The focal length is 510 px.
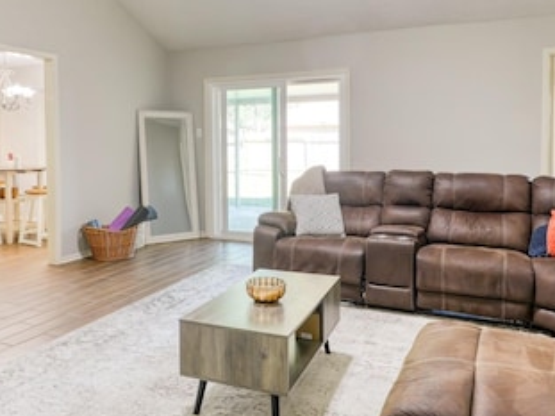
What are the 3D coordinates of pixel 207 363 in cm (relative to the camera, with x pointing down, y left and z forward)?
(66, 31, 225)

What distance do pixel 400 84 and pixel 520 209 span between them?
2144mm

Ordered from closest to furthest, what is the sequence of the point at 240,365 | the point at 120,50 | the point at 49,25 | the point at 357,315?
the point at 240,365 → the point at 357,315 → the point at 49,25 → the point at 120,50

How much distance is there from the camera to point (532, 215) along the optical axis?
407 centimetres

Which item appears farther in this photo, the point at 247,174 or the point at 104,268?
the point at 247,174

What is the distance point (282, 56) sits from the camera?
612 cm

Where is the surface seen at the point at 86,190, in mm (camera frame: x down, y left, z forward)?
(-198, 2070, 5332)

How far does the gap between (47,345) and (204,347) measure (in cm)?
134

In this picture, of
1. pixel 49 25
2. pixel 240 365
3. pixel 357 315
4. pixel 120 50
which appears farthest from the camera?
pixel 120 50

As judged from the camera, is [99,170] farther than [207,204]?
No

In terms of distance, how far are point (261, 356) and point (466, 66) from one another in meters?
4.39

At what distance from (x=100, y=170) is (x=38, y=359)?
9.93ft

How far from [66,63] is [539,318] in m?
4.59

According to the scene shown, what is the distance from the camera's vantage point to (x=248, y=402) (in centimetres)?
246

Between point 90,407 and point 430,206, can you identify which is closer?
point 90,407

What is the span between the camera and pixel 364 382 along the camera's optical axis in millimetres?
2706

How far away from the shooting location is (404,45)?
5.63 metres

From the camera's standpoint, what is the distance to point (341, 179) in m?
4.61

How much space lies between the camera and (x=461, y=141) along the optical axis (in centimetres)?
556

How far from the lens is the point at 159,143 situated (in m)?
6.34

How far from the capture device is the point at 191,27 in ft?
19.7

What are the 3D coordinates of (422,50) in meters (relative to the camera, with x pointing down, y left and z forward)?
(-1.71, -1.53, 5.58)

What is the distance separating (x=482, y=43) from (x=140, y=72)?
3860mm
